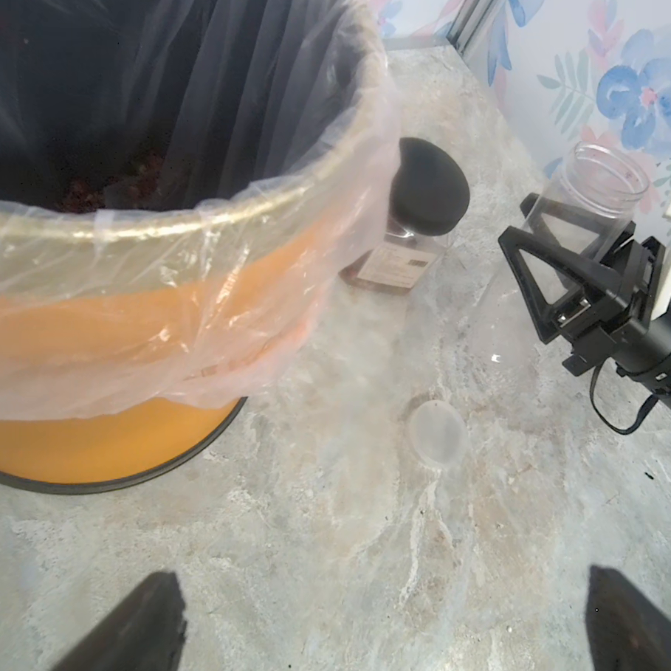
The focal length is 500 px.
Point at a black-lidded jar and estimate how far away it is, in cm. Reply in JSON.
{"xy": [429, 200], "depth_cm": 40.4}
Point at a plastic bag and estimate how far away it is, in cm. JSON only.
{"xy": [45, 37], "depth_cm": 27.7}
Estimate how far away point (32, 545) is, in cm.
29.7
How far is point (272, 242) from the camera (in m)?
0.161
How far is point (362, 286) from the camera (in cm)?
48.1
